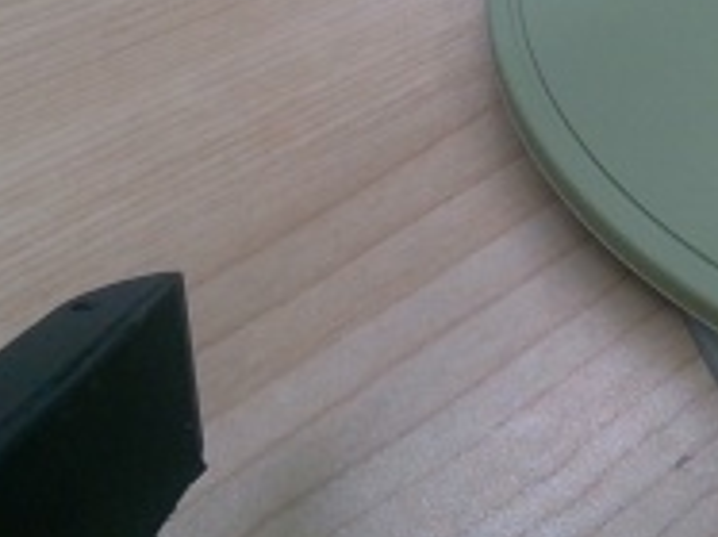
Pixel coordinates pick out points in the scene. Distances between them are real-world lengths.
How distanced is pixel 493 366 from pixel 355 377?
2.1 cm

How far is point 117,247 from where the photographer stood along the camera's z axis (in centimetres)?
14.5

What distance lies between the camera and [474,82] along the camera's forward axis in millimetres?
150

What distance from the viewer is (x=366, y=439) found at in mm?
121

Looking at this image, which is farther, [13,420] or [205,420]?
[205,420]

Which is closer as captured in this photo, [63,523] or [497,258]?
[63,523]

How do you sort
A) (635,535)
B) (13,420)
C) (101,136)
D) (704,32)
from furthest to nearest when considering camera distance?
(101,136), (704,32), (635,535), (13,420)

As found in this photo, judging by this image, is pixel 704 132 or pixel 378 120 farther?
pixel 378 120

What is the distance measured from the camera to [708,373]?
4.56 inches

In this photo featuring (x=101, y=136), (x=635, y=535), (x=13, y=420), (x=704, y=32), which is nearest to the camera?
(x=13, y=420)

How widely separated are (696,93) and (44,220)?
0.361 feet

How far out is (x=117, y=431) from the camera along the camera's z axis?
0.256ft

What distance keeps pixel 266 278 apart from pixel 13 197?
0.049m

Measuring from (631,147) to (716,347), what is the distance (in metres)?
0.033

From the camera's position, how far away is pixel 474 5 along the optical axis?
160mm

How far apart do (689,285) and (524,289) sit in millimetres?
26

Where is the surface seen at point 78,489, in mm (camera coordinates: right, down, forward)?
(-23, 18, 73)

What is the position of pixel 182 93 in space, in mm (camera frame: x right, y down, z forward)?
(-32, -32, 160)

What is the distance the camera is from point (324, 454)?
12.1cm

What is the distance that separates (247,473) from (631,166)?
7.1 centimetres

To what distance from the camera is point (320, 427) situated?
12.3 cm

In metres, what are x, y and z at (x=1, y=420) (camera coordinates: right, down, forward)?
(-0.026, 0.011, 0.067)

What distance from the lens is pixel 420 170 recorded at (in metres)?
0.142
